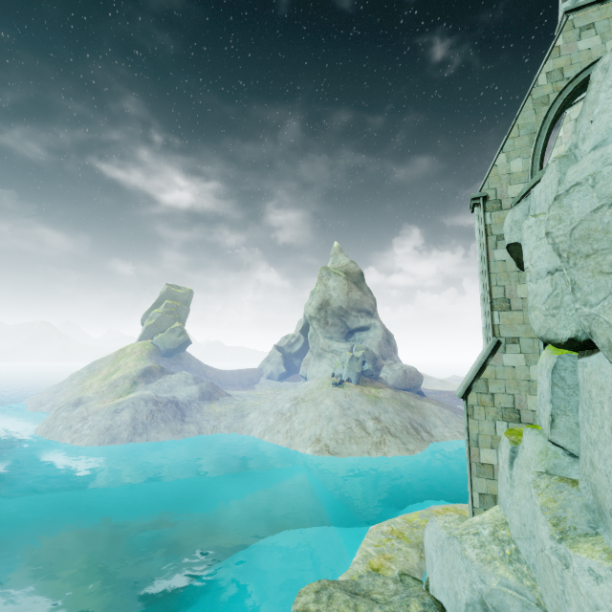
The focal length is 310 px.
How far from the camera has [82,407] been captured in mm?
38562

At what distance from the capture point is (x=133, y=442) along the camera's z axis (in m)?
34.6

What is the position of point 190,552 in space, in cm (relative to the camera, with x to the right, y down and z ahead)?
(-875, 1870, 2323)

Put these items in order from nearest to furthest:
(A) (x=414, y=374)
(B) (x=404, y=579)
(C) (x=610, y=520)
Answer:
(C) (x=610, y=520) < (B) (x=404, y=579) < (A) (x=414, y=374)

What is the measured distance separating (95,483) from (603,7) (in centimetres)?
4375

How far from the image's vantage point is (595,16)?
31.7 feet

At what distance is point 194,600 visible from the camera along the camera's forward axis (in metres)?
16.8

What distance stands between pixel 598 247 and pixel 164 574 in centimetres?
2828

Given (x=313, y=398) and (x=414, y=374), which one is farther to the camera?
(x=414, y=374)

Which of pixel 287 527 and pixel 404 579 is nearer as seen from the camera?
pixel 404 579

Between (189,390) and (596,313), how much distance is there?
4865cm

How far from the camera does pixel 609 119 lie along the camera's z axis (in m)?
3.83

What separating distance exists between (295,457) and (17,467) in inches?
1170

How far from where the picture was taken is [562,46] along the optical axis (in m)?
9.91

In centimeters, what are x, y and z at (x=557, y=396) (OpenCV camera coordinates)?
(504, 181, 614)

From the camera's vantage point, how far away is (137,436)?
116 feet

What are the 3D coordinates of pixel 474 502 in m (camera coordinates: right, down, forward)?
(4.98, 5.79, 9.02)

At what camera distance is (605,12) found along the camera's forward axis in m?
9.55

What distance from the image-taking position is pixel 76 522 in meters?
26.2

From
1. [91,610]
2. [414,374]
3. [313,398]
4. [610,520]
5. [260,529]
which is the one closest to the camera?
[610,520]

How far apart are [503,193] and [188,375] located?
4861cm

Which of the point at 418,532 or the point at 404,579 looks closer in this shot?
the point at 404,579

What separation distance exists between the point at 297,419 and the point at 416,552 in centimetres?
2246
